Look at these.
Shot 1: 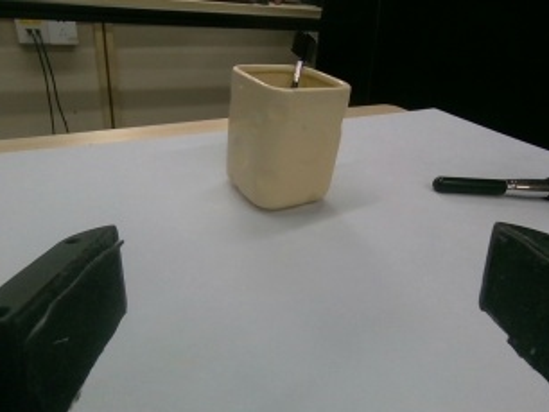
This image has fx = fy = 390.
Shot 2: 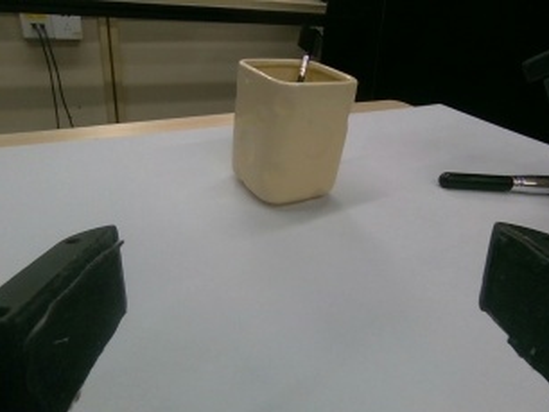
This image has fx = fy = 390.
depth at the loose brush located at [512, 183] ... 0.41 m
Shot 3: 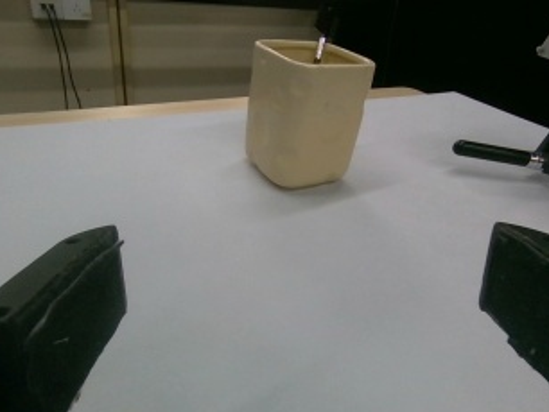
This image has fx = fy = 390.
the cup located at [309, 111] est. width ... 0.10 m
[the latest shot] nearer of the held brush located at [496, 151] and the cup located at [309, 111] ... the cup
